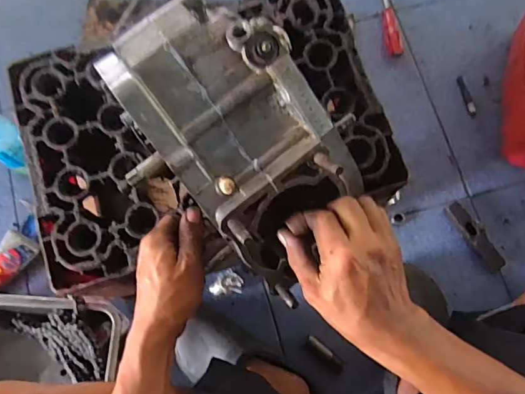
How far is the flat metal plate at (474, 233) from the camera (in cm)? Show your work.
Edge pixels: (450, 203), (500, 271)
Physical size ≈ 14.7 cm
Size in pixels = √((500 − 450)² + (271 − 203)²) = 84 px
Focal length ≈ 430 px
Distance = focal length × physical size / size in pixels = 430 × 14.7 / 84 = 75.2 cm
